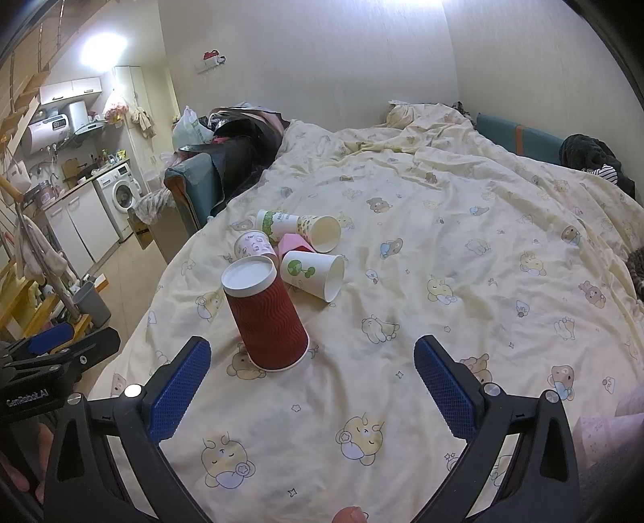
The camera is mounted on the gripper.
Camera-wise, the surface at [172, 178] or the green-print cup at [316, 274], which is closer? the green-print cup at [316, 274]
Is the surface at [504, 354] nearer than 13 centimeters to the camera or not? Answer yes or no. no
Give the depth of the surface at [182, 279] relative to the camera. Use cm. 42.1 centimeters
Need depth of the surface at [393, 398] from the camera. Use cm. 23.3 centimeters
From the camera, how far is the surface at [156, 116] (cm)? 243.5 centimeters
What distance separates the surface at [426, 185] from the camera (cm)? 64.8 centimeters
